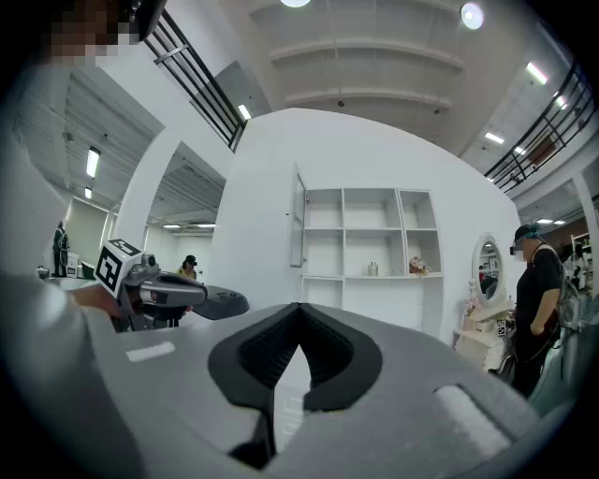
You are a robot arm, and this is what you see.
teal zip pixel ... Not found.
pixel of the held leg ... Not found.
